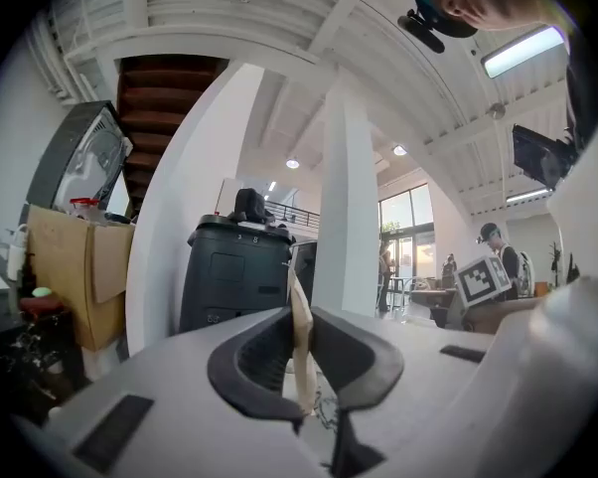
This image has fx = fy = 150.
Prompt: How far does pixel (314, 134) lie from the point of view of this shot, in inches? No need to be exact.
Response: 200 in

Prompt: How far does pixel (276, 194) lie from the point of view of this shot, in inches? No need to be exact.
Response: 266 in

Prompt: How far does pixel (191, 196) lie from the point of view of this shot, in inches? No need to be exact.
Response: 32 in

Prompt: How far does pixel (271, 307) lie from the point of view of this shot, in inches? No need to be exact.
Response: 29 in

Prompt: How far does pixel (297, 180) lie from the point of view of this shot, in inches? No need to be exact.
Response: 258 in

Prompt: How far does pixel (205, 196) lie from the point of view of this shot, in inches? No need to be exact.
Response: 46 in

